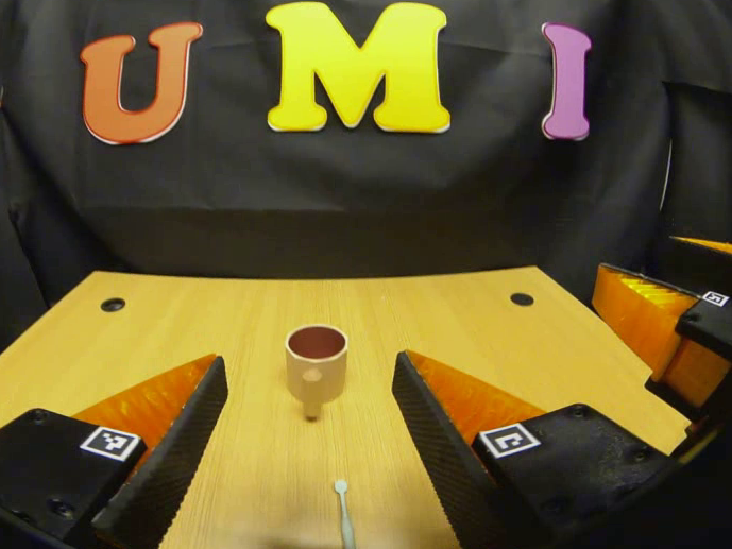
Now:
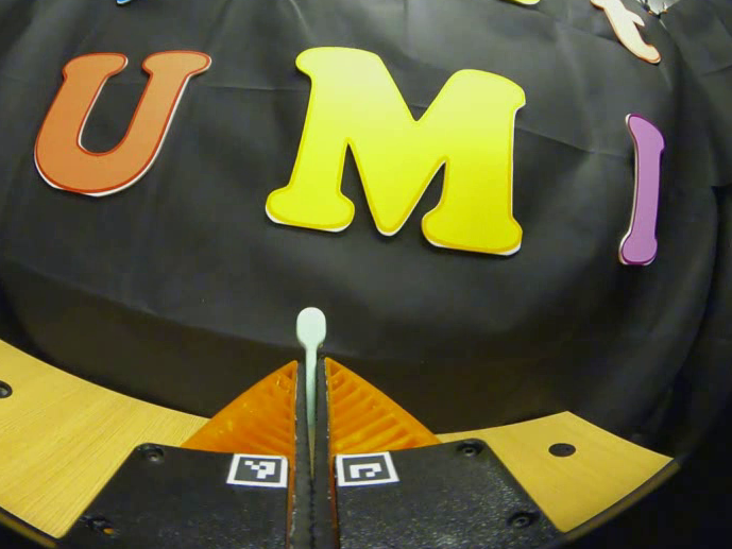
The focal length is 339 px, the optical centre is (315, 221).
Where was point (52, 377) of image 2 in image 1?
[147, 282]
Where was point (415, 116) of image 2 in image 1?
[359, 45]
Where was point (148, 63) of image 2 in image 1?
[152, 38]
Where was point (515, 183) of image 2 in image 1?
[441, 81]
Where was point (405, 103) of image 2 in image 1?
[350, 37]
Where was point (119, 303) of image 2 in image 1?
[187, 204]
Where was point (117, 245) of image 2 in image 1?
[176, 168]
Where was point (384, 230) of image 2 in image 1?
[348, 124]
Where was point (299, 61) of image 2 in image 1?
[268, 18]
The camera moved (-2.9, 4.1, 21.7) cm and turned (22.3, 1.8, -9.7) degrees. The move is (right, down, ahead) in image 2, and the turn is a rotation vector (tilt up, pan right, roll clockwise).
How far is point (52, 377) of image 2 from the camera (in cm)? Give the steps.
In image 1: (147, 282)
Lens distortion: too large to triangulate
Depth by eye ≈ 31.9 cm
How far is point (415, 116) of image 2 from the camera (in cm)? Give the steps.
In image 1: (359, 45)
Lens distortion: too large to triangulate
Depth by eye ≈ 40.4 cm
